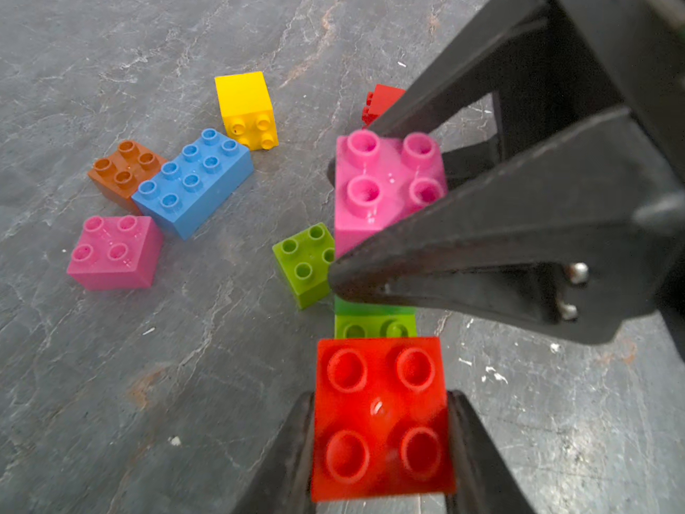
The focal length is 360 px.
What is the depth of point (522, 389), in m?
0.187
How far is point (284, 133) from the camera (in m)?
0.266
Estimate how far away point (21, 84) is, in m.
0.262
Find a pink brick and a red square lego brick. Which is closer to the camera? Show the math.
Pink brick: pixel (116, 253), depth: about 18.1 cm
Red square lego brick: pixel (379, 382), depth: about 8.6 cm
Compare the depths: 8.6 < 18.1
Closer: red square lego brick
